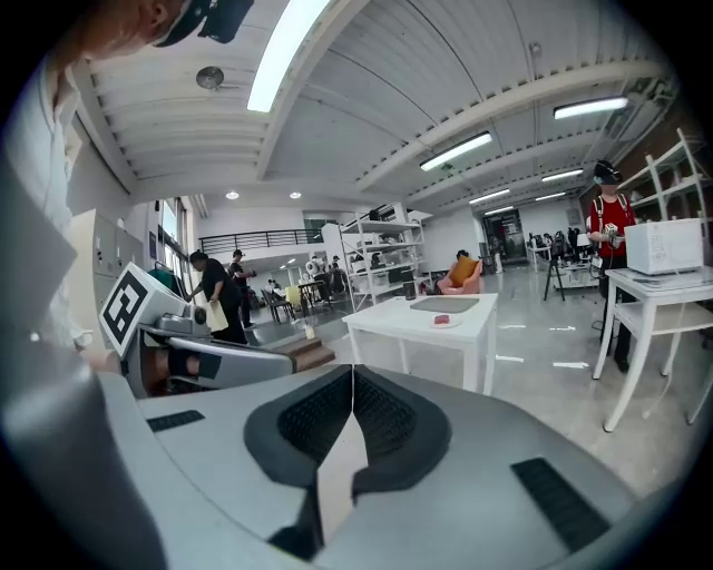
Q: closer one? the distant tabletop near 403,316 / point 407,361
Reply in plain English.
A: The distant tabletop near 403,316 and point 407,361 differ in depth, and the closer of them is the distant tabletop near 403,316.
